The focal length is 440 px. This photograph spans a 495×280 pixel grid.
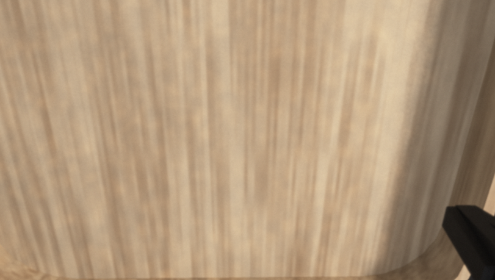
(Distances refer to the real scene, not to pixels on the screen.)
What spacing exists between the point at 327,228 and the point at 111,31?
5.35 inches

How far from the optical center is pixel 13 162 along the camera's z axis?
198 millimetres

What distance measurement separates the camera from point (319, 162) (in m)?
0.20

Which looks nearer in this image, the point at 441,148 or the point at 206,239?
the point at 441,148

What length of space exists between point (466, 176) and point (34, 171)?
196 millimetres

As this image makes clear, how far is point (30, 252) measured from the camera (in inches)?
8.76

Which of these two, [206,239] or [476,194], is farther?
[206,239]

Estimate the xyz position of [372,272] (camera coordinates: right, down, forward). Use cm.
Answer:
(6.7, 7.1, 23.3)

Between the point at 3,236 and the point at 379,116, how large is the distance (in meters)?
0.19

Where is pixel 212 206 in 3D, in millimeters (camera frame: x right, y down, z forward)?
(-17, 32, 211)

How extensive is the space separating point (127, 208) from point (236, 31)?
0.10 metres

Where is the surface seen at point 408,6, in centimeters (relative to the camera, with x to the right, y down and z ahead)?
(6.2, -5.2, 16.8)

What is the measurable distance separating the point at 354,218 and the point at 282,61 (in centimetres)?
8.9

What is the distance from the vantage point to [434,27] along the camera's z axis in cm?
17.2

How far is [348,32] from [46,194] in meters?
0.15

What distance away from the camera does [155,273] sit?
231mm

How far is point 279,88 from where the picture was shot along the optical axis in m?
0.18

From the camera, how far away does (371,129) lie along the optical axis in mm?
193

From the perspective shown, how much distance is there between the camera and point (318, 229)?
21.9 centimetres

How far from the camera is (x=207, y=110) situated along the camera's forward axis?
187 mm
